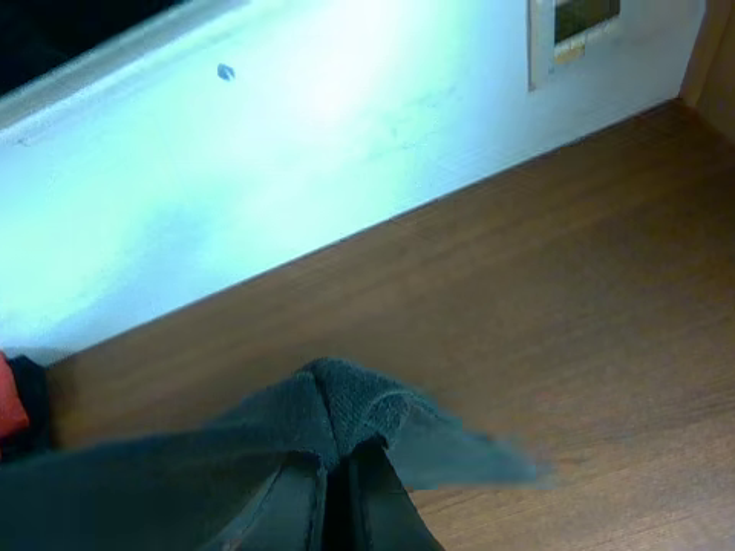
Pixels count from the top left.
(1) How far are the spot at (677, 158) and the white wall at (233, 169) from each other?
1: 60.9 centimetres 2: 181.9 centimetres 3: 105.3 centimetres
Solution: 1
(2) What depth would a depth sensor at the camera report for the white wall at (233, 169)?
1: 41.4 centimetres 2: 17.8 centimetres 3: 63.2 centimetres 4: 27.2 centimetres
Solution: 3
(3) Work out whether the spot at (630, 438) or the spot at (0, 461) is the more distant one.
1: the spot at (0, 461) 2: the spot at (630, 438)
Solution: 1
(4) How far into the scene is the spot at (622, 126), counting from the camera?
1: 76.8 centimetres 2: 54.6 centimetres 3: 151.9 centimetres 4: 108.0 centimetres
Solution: 1
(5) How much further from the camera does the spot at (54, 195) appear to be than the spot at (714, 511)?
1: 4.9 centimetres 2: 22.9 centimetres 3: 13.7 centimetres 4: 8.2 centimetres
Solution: 4
